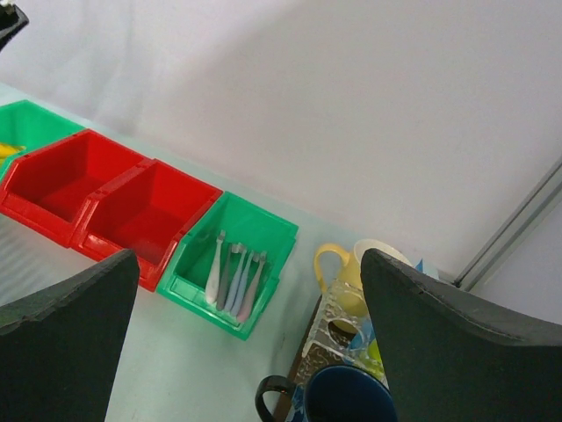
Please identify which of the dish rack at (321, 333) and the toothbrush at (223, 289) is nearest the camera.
the dish rack

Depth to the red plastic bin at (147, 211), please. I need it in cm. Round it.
~58 cm

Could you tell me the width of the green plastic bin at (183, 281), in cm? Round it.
~12 cm

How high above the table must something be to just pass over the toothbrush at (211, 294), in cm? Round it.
~6 cm

